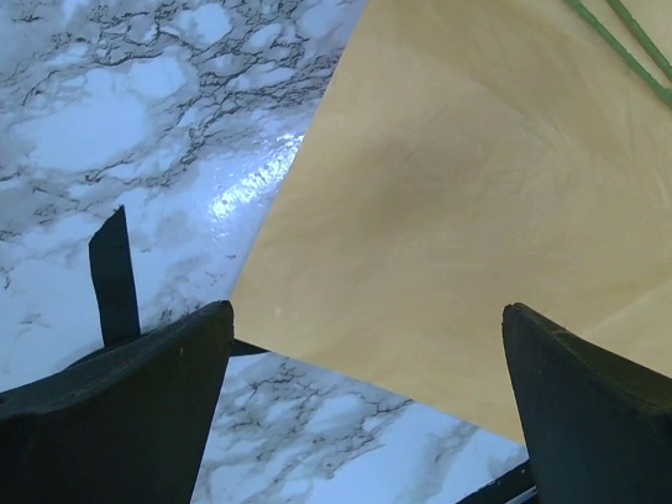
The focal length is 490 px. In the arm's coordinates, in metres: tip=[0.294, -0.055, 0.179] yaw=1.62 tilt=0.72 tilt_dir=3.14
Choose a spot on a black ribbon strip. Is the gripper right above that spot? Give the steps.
Black ribbon strip: at (111, 276)
Where the gripper would land: (365, 245)
Error right in the picture ~ -0.163 m
Error up in the picture ~ -0.020 m
Picture right, in the arm's axes = (cos(yaw), sin(yaw)) = (cos(1.62), sin(1.62)) = (-0.049, 0.999)
Picture up, in the arm's axes = (-sin(yaw), cos(yaw)) = (-0.999, -0.049)
Move = error right * picture right + error up * picture up = -0.163 * (-0.049, 0.999) + (-0.020) * (-0.999, -0.049) = (0.028, -0.162) m
Goal = tip + move = (0.294, -0.055) + (0.028, -0.162) = (0.322, -0.217) m
Length of the move = sqrt(0.028**2 + (-0.162)**2) = 0.164 m
Lined up (within 0.02 m)? 0.164 >= 0.02, so no
